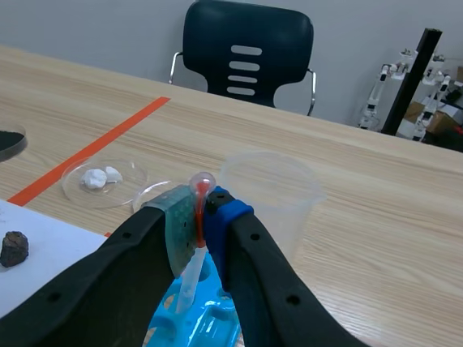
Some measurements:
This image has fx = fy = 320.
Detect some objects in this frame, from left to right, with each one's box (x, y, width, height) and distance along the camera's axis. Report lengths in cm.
1. clear petri dish: [62, 158, 86, 50], 34.8 cm
2. white chunk: [81, 169, 26, 21], 34.2 cm
3. white chunk: [105, 166, 18, 16], 35.3 cm
4. clear petri dish: [131, 180, 51, 33], 35.4 cm
5. clear plastic cup: [218, 152, 108, 107], 26.0 cm
6. cardboard box: [404, 101, 54, 33], 188.1 cm

